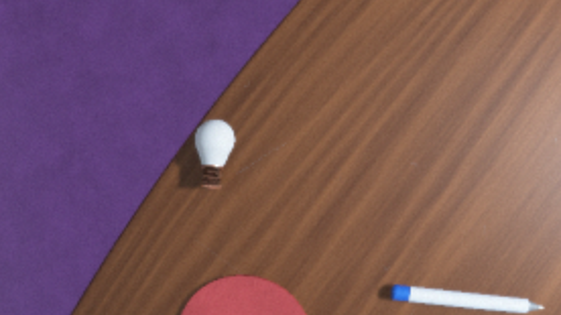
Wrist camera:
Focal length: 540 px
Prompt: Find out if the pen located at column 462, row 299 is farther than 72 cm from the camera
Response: No.

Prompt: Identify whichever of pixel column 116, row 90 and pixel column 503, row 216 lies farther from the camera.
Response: Pixel column 116, row 90.

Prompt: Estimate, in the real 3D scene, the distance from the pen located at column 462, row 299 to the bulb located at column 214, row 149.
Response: 19 cm.

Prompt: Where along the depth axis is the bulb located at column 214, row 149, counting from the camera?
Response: 33 cm.

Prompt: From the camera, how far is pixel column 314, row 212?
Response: 35 cm.

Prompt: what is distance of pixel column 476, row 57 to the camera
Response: 35 cm.

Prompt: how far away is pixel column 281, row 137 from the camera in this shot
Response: 35 cm.

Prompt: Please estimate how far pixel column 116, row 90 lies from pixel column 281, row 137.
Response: 85 cm.

